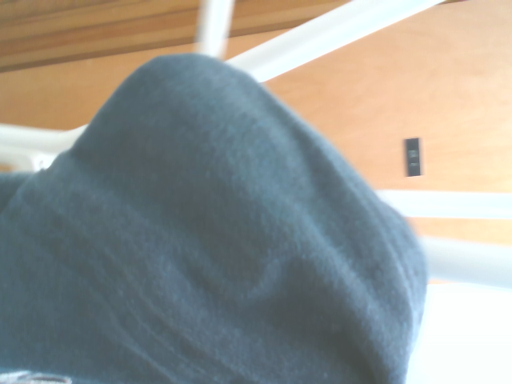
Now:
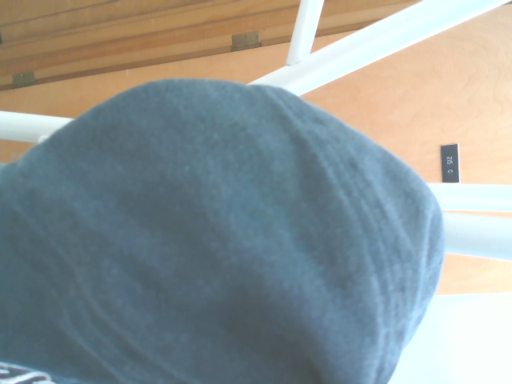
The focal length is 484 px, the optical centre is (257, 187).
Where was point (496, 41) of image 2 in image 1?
[457, 36]
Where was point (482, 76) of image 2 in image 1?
[443, 71]
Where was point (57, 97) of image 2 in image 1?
[16, 86]
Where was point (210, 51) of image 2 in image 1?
[174, 42]
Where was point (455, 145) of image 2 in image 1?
[418, 138]
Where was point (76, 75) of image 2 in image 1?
[36, 64]
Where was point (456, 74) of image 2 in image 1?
[418, 69]
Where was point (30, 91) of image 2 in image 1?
out of view
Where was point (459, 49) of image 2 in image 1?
[422, 43]
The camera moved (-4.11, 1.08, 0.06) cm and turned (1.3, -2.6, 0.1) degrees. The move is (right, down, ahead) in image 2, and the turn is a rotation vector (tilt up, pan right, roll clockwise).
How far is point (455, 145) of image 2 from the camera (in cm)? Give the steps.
Match in image 1: (418, 138)
Lens distortion: small
Corrected for the turn = (418, 138) rotated by (-1.3, 2.6, -0.1) degrees = (442, 148)
Disparity in x = 442 - 455 = -13 px
Pixels from centre = 442 - 257 = 185 px
Depth = (focal length × move right - pixels from centre × move ahead) / disparity = (484 × (-4.11) - 185 × 0.06) / (-13) = (-1989.24 - 11.1) / (-13) = -2000.34 / (-13) = 153.9 cm
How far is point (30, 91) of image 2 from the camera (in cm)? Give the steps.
Match in image 1: out of view, so can't triangulate
Depth by eye ≈ 162.6 cm
